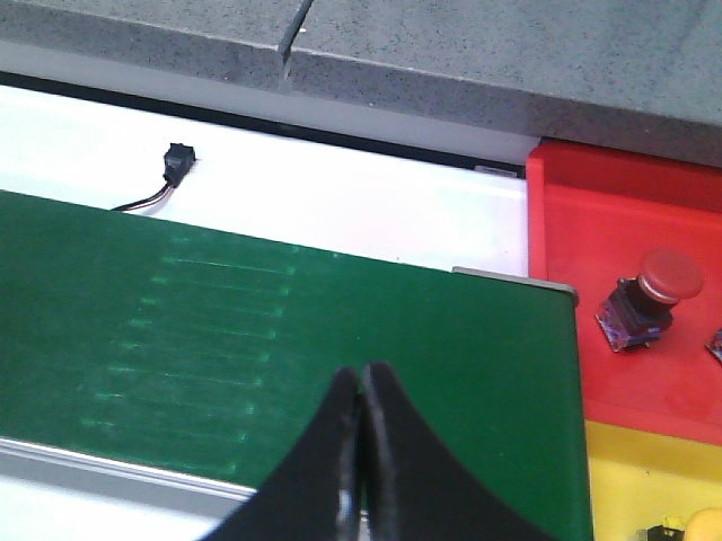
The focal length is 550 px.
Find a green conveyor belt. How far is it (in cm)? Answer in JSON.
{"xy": [166, 344], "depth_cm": 30.4}
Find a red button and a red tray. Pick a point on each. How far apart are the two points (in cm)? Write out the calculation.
Red button: at (670, 276), depth ≈ 34.6 cm
Red tray: at (602, 205), depth ≈ 48.6 cm
Gap across the image ≈ 6.0 cm
Depth gap = 48.6 − 34.6 = 14.0 cm
Straight-line distance = √(gap across the image² + depth gap²) = √(6.0² + 14.0²) = 15.2 cm
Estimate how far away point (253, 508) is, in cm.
6.7
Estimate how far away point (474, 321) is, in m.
0.326
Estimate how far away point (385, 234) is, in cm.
45.2
